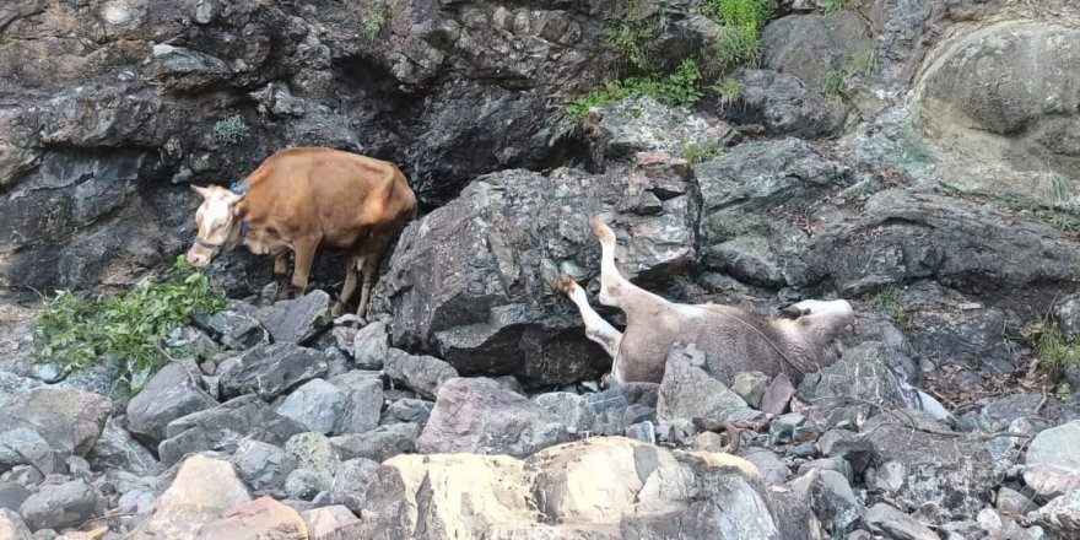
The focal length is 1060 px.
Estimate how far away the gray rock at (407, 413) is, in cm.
681.6
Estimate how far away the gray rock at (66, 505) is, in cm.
479.3
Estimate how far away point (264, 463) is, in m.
5.191
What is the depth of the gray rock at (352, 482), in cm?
484.4
